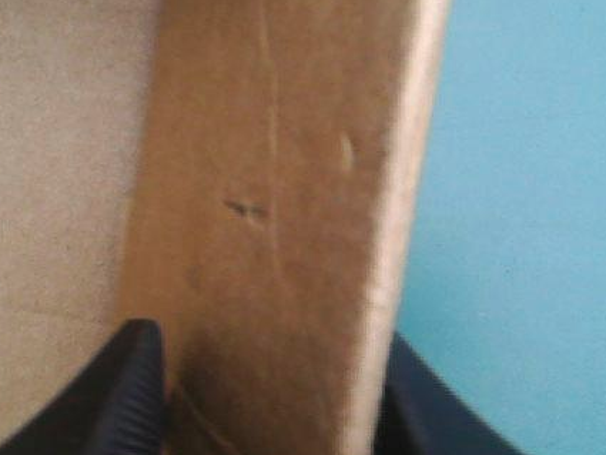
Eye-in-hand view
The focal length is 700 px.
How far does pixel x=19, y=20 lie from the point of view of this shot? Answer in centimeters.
16.0
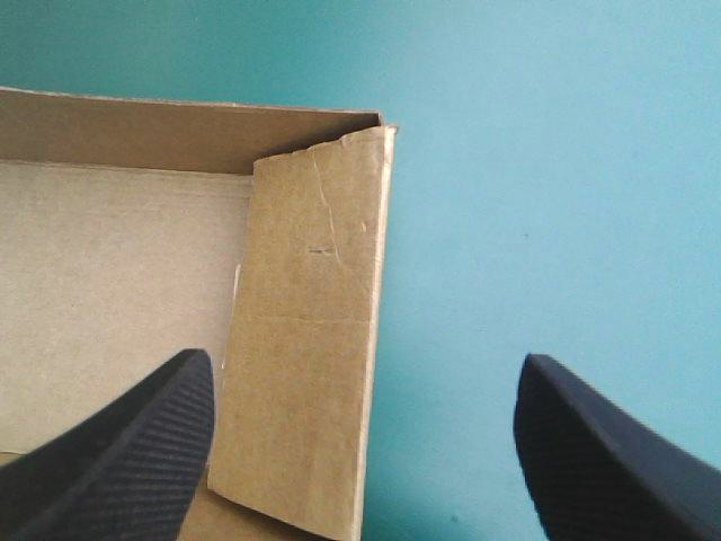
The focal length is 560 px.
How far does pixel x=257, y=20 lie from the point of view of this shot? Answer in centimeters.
38.2
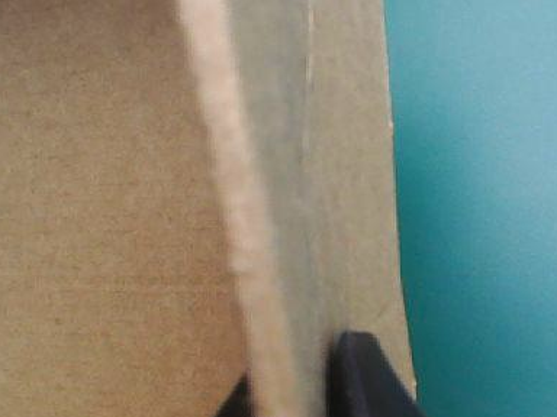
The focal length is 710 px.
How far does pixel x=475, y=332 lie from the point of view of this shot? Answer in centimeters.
25.4
